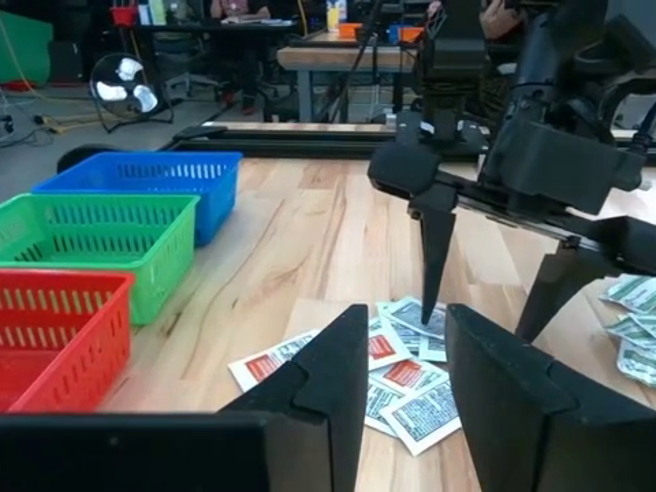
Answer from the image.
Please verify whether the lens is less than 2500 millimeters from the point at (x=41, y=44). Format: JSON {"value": false}
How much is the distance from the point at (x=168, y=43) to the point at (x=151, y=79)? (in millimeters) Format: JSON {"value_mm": 333}
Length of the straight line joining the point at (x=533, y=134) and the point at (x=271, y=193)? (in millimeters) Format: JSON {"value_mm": 354}
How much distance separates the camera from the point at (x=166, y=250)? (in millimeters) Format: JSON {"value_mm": 316}
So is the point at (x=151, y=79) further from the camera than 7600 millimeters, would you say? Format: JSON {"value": false}
